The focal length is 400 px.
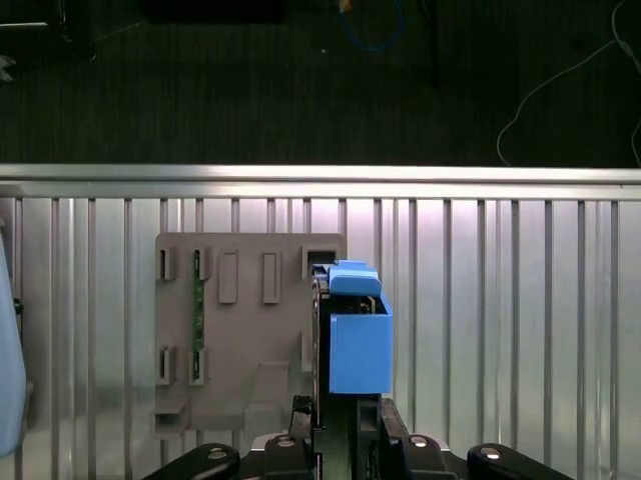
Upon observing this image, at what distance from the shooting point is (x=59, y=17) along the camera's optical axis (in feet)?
3.716

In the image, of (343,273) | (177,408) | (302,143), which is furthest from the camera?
(302,143)

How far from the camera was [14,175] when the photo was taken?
1.410 feet

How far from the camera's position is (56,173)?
43.2 cm

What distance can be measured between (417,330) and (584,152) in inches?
47.91

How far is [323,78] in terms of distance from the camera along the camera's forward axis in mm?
1267

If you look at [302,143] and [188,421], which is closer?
[188,421]

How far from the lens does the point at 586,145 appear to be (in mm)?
1304

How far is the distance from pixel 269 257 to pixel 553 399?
1.201 feet

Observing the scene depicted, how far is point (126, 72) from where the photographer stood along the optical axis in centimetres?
124.2

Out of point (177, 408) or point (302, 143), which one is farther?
point (302, 143)

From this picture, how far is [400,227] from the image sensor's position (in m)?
0.448

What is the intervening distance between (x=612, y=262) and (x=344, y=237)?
0.317 meters

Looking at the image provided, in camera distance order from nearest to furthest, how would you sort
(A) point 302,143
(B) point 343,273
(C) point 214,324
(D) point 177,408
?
(B) point 343,273
(D) point 177,408
(C) point 214,324
(A) point 302,143

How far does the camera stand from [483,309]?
45.2 cm

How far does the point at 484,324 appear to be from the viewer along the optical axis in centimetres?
45.2

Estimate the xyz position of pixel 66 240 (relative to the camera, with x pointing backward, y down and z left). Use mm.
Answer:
(-433, -5, 281)

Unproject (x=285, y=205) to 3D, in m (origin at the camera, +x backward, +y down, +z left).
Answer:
(-0.443, -0.044, 0.039)

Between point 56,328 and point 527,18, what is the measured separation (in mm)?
1555

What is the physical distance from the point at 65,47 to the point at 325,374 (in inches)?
60.02

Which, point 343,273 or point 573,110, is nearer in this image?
point 343,273

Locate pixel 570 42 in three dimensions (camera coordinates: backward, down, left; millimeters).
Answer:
(-1306, -676, -832)

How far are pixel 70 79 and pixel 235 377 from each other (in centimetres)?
125.6
